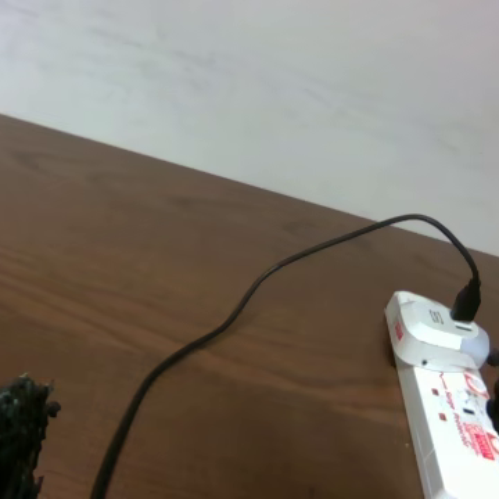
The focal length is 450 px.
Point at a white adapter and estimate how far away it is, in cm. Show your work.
Pixel: (441, 345)
Endpoints: (404, 405), (486, 388)
Size in the image = sqrt((486 - 404)^2 + (405 - 388)^2) = 84 px
Physical size ≈ 6.1 cm
Distance from the camera = focal length * physical size / size in the image = 450 * 6.1 / 84 = 32.7 cm
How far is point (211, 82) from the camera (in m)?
0.563
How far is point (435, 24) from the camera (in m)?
0.503
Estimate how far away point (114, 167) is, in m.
0.565
